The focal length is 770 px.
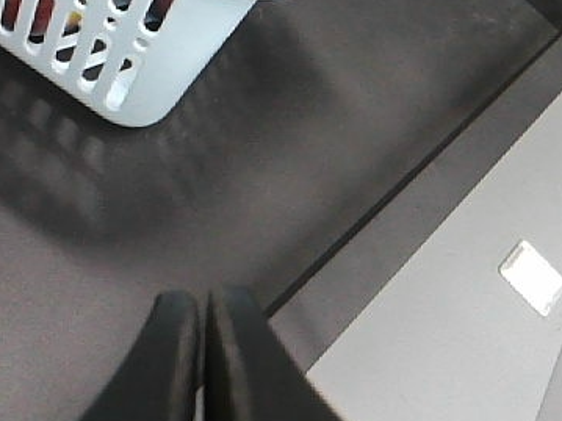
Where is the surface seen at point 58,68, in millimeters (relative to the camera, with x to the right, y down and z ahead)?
(-112, -72, 380)

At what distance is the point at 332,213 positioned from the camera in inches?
17.51

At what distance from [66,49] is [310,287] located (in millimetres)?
180

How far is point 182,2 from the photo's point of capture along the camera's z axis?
314 millimetres

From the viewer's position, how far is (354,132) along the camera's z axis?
1.595 feet

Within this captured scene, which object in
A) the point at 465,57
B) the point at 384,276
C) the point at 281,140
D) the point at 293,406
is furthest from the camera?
the point at 465,57

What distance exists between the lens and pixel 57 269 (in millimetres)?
347

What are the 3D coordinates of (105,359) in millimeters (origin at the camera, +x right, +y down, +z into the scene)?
(-76, 65, 339)

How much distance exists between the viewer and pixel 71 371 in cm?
32.9

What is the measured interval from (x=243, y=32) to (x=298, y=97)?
5.6 centimetres

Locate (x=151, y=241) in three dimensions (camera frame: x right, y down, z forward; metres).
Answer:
(-0.064, 0.016, 0.379)

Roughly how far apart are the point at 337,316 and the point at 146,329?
23.0 centimetres

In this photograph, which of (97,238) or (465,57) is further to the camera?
(465,57)

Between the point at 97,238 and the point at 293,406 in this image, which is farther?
the point at 97,238

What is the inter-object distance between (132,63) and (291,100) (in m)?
0.141

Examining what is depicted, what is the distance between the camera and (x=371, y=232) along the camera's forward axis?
14.08 inches

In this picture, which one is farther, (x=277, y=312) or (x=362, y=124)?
(x=362, y=124)

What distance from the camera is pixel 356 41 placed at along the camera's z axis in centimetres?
53.1

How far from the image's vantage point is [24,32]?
14.41 inches

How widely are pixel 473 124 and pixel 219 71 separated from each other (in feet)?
0.484

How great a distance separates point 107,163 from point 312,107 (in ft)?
0.484

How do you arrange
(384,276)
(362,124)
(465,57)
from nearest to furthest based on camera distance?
(384,276) → (362,124) → (465,57)

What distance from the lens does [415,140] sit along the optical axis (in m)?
0.508
